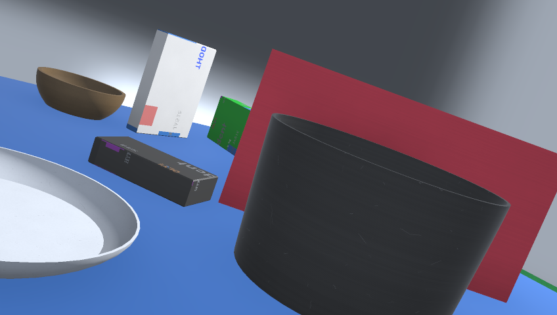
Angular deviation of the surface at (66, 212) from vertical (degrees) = 90
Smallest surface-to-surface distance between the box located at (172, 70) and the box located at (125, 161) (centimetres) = 12
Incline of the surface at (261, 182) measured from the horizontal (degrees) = 86
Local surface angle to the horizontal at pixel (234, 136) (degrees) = 90
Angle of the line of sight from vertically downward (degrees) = 81
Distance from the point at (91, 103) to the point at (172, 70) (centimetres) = 9
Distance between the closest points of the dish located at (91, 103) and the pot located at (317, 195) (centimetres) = 23
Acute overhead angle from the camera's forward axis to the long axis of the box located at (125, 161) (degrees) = 73
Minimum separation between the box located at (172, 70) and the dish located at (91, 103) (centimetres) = 1
